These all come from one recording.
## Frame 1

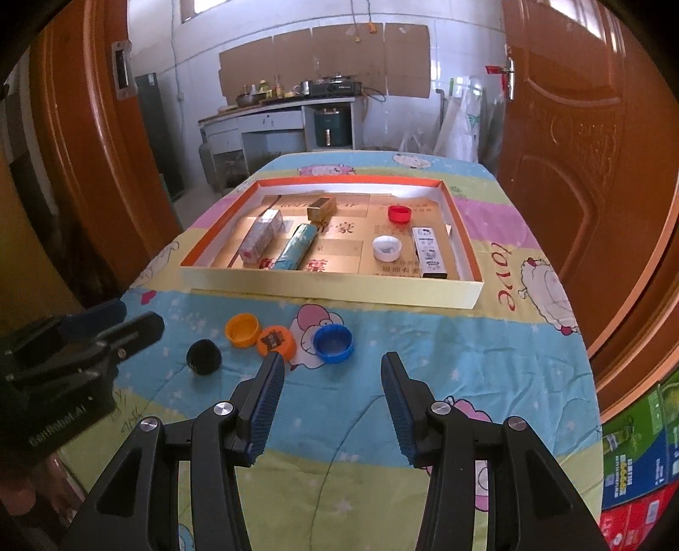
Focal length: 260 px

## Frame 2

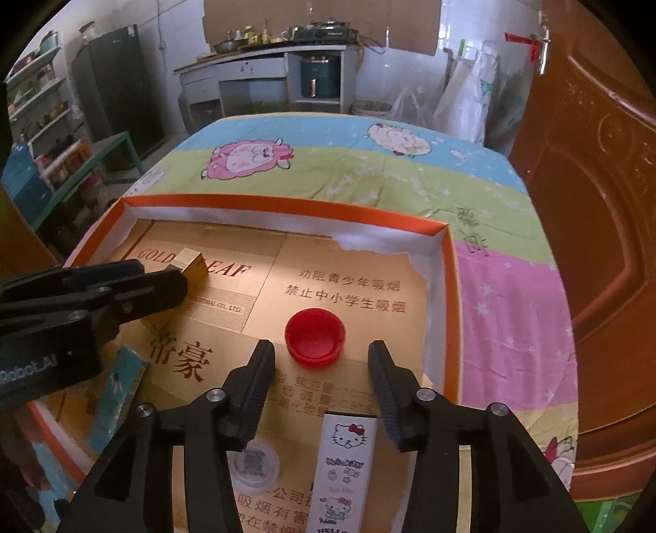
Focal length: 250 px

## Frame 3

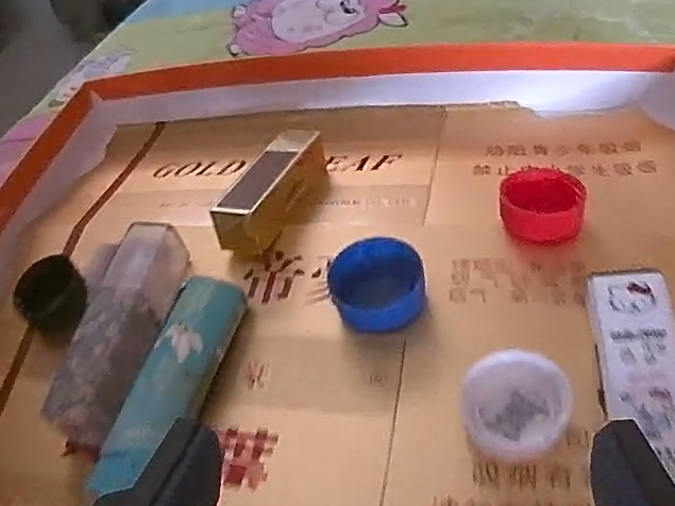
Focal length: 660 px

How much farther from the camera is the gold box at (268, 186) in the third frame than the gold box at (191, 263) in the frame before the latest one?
81 mm

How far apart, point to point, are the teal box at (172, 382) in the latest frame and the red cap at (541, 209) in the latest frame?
140 mm

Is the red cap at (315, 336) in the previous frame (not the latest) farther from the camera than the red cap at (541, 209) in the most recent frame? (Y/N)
N

